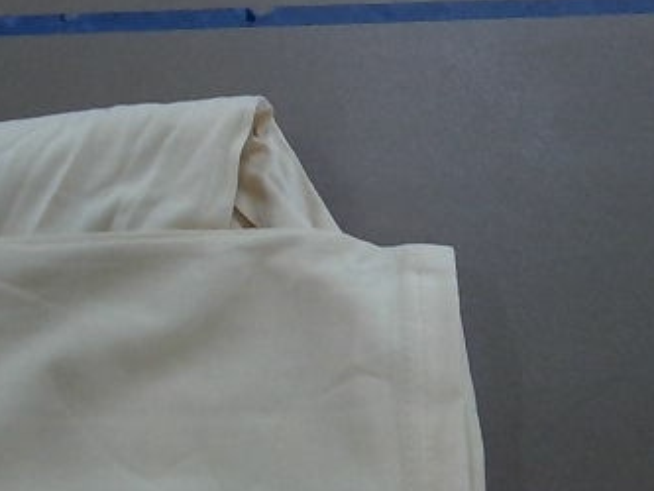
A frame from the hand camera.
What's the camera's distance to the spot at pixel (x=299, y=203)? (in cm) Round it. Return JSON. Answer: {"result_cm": 33}
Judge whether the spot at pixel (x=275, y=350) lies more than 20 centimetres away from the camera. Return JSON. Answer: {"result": true}
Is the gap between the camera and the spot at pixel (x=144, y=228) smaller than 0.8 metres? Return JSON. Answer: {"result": true}
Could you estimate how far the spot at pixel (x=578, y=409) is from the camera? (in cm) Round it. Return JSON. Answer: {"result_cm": 31}
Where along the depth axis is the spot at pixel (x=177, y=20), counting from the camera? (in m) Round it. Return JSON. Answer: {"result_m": 0.37}
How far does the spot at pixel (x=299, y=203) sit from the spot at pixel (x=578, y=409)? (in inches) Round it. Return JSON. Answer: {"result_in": 5}
